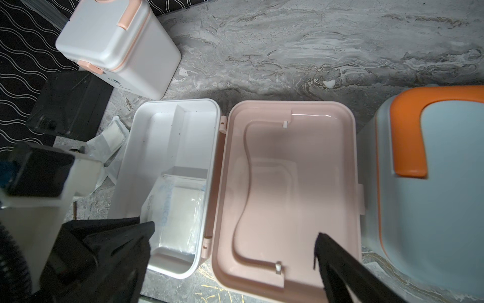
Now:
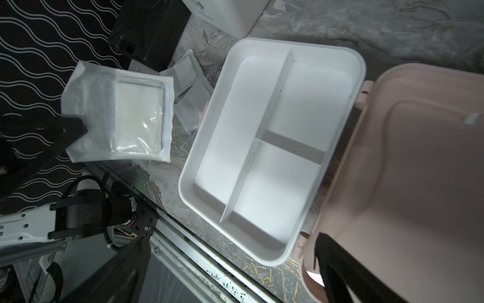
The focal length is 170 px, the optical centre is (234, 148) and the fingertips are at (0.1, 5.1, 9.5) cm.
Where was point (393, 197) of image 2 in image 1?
[261, 187]
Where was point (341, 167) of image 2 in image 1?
[222, 176]
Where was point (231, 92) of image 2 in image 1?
[145, 143]
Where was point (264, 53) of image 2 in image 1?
[162, 110]
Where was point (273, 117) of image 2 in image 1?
[176, 155]
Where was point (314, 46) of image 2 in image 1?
[189, 101]
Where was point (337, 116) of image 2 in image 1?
[211, 142]
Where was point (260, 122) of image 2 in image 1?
[164, 161]
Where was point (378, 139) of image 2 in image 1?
[244, 151]
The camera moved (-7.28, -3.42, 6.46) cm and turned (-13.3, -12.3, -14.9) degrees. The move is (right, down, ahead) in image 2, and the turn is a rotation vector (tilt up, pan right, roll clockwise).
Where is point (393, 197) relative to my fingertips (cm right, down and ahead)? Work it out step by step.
In image 1: (261, 187)
Lens distortion: small
With the camera's turn undone = (261, 187) rotated by (13.3, 12.3, 14.9) degrees = (292, 159)
Disparity in x = 292 - 393 = -101 px
Pixels from centre = 292 - 234 = 58 px
Depth = (focal length × move right - pixels from centre × move ahead) / disparity = (170 × (-7.28) - 58 × 6.46) / (-101) = (-1237.6 - 374.68) / (-101) = -1612.28 / (-101) = 16.0 cm
Right of the camera ≈ 15.0 cm
Down from the camera ≈ 4.3 cm
Offset = (right, down, depth) - fingertips = (15.0, 4.3, 16.0) - (0.1, 5.1, 9.5) = (14.9, -0.8, 6.5) cm
Is that point where the fingertips would close? no
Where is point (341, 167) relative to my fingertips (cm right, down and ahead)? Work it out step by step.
In image 1: (222, 176)
Lens distortion: small
With the camera's turn undone = (222, 176) rotated by (13.3, 12.3, 14.9) degrees = (257, 137)
Disparity in x = 257 - 341 = -84 px
Pixels from centre = 257 - 234 = 23 px
Depth = (focal length × move right - pixels from centre × move ahead) / disparity = (170 × (-7.28) - 23 × 6.46) / (-84) = (-1237.6 - 148.58) / (-84) = -1386.18 / (-84) = 16.5 cm
Right of the camera = (x - centre x) × depth / focal length = (341 - 234) × 16.5 / 170 = 10.4 cm
Down from the camera = (y - centre y) × depth / focal length = (167 - 148) × 16.5 / 170 = 1.8 cm
Offset = (right, down, depth) - fingertips = (10.4, 1.8, 16.5) - (0.1, 5.1, 9.5) = (10.3, -3.3, 7.0) cm
Is that point where the fingertips would close? no
